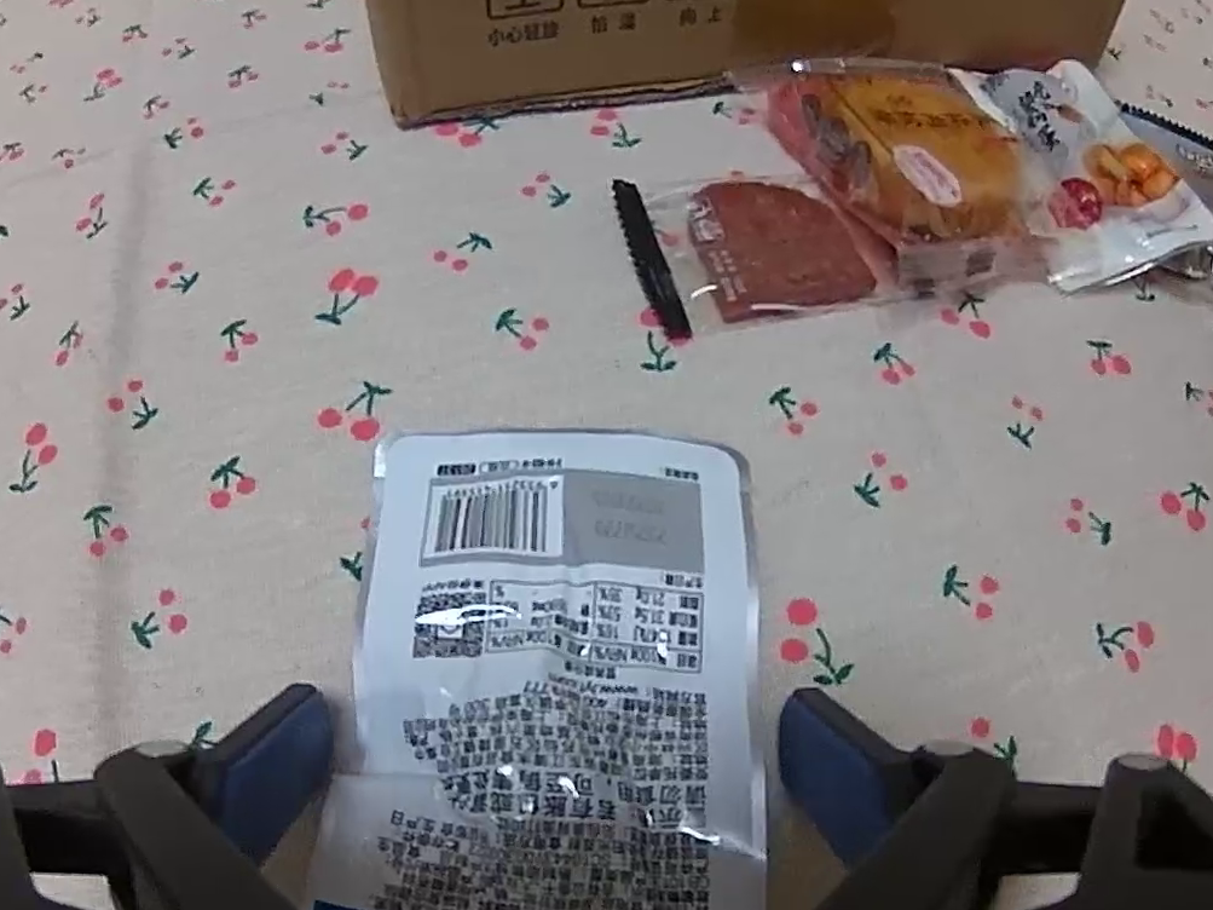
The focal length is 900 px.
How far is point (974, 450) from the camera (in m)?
0.191
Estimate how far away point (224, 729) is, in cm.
15.9
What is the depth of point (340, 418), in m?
0.194
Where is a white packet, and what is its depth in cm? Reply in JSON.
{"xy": [554, 680], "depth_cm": 16.2}
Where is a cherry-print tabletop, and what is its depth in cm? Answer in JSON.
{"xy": [0, 257], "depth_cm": 22.2}
